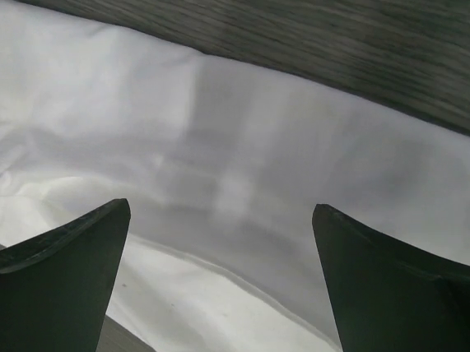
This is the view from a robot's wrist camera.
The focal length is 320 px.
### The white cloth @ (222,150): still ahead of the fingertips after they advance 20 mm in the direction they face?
Yep.

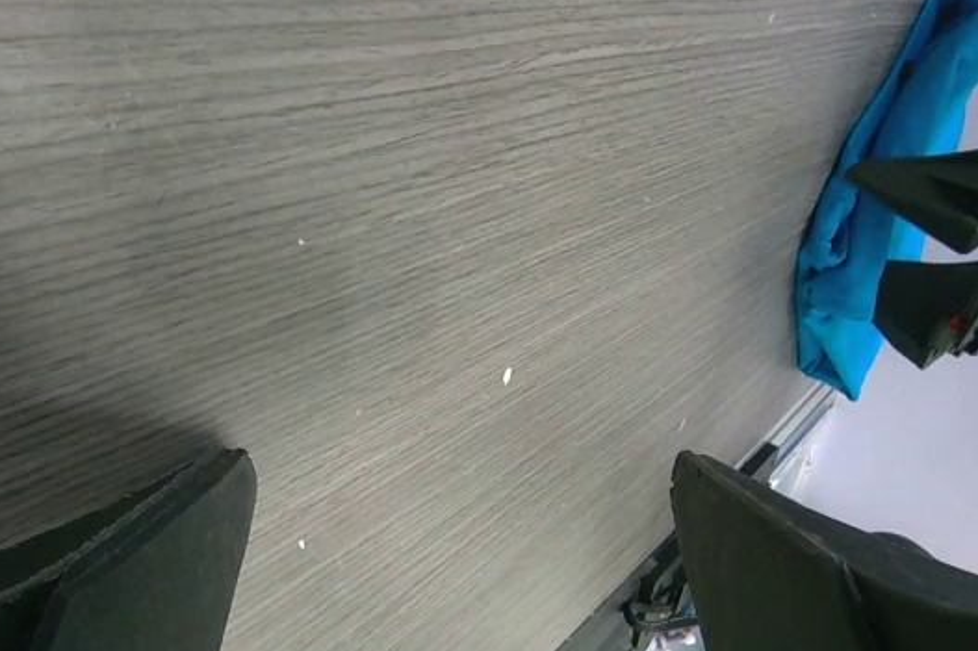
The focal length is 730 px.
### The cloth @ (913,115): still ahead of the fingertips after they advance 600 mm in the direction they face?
Nope.

